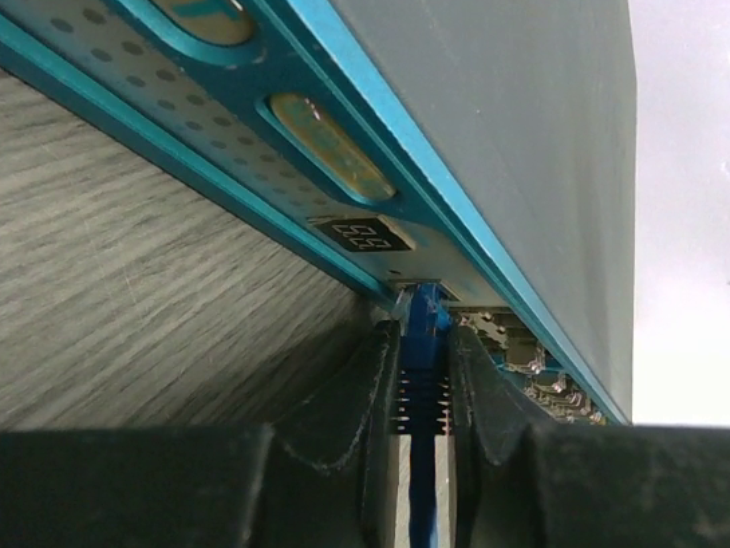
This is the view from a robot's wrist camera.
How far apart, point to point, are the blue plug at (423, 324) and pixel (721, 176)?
That's roughly 54.8 centimetres.
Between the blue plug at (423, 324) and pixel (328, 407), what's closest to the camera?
Pixel (328, 407) is in front.
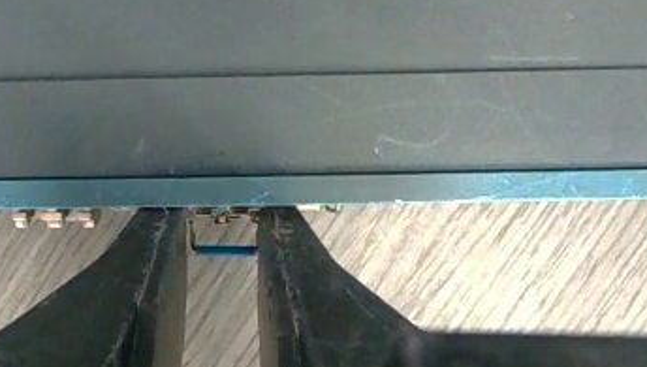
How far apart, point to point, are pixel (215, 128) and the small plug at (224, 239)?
That's roughly 5.0 centimetres.
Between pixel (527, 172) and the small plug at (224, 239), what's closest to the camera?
Pixel (527, 172) is in front.
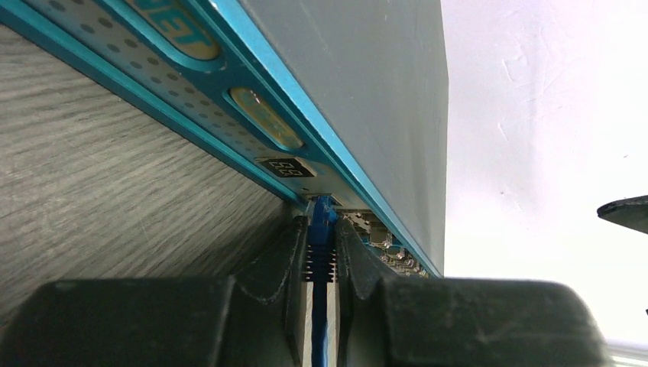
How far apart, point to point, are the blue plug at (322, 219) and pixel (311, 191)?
That's roughly 1.2 centimetres.
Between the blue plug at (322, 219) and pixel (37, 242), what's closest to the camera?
Pixel (37, 242) is in front.
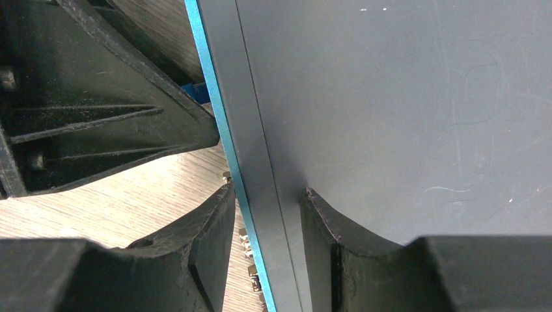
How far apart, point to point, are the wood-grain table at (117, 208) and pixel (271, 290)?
That's roughly 10.9 centimetres.
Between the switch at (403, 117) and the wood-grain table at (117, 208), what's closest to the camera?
The switch is in front.
